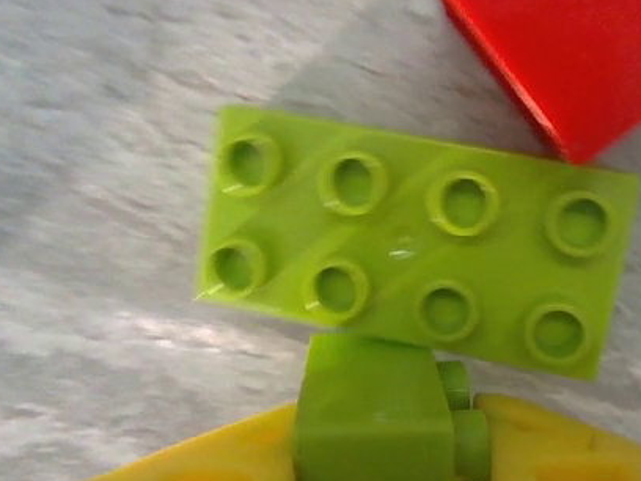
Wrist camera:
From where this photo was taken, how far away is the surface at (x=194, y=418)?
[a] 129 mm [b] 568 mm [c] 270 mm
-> [a] 129 mm
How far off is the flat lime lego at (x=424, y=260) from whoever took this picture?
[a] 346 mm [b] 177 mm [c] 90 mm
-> [c] 90 mm
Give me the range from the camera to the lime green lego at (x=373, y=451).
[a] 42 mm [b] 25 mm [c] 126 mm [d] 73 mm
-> [d] 73 mm
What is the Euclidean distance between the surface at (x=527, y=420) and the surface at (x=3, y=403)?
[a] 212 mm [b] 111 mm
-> [b] 111 mm
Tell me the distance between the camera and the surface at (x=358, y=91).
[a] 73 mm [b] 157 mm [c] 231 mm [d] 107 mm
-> [d] 107 mm
